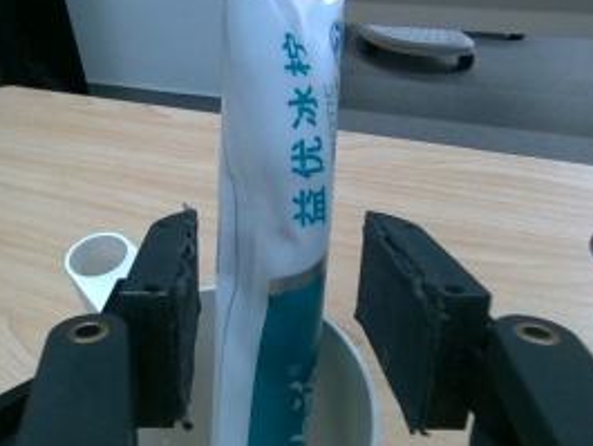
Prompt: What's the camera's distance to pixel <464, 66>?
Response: 1.817 meters

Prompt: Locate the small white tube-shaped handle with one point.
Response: <101, 263>

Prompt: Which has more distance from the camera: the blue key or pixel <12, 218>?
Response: The camera can't see the blue key from here.

